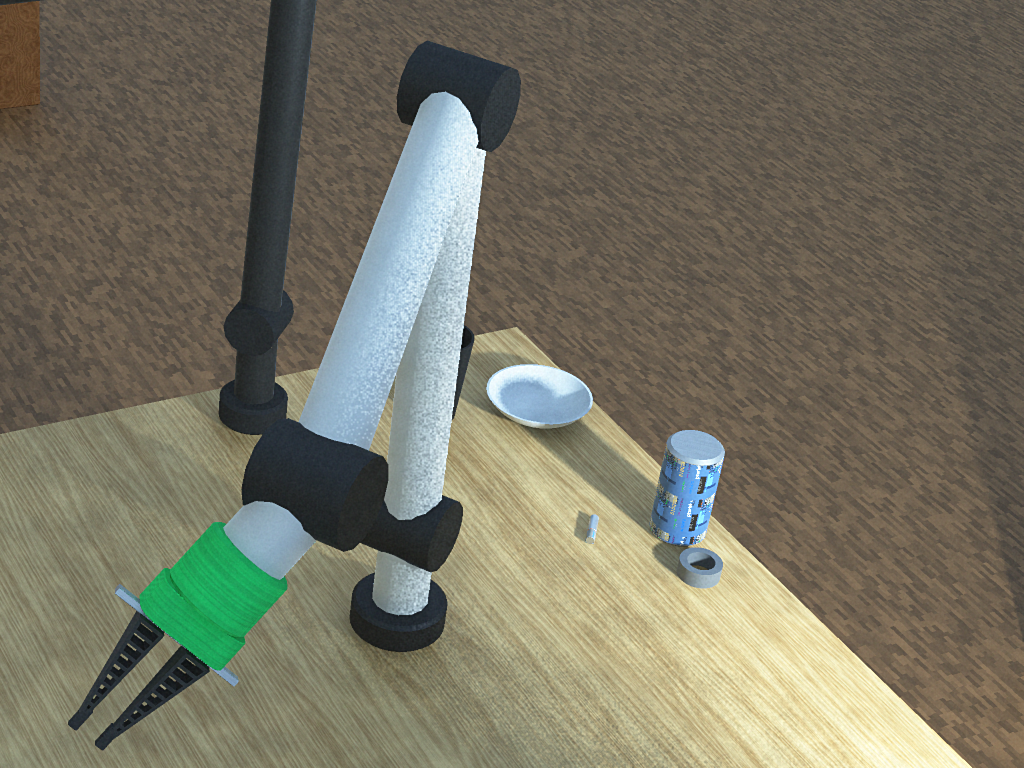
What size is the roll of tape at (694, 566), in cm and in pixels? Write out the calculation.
Actual size ≈ 4.8 cm
Opposite edges: (678, 563), (721, 572)
Size in pixels = √((721 - 678)² + (572 - 563)²) = 44 px
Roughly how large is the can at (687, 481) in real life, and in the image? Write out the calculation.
Actual size ≈ 13.4 cm
Opposite edges: (673, 545), (699, 431)
Size in pixels = √((699 - 673)² + (545 - 431)²) = 117 px
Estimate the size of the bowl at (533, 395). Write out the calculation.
Actual size ≈ 13.0 cm
Opposite edges: (487, 391), (592, 401)
Size in pixels = √((592 - 487)² + (401 - 391)²) = 105 px
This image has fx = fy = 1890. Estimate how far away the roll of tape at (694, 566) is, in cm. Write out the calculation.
Depth = focal length · actual size / size in pixels = 1890 · 4.8 / 44 = 206.2 cm
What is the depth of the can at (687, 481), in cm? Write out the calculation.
Depth = focal length · actual size / size in pixels = 1890 · 13.4 / 117 = 216.5 cm
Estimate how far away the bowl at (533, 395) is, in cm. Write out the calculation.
Depth = focal length · actual size / size in pixels = 1890 · 13.0 / 105 = 234.0 cm
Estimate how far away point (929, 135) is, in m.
5.442
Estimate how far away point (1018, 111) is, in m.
5.678
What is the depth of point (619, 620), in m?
2.026
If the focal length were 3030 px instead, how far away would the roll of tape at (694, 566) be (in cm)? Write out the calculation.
Depth = focal length · actual size / size in pixels = 3030 · 4.8 / 44 = 330.5 cm
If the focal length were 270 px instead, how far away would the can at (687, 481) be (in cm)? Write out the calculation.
Depth = focal length · actual size / size in pixels = 270 · 13.4 / 117 = 30.9 cm
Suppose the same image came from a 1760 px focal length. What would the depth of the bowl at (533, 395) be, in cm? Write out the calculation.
Depth = focal length · actual size / size in pixels = 1760 · 13.0 / 105 = 217.9 cm
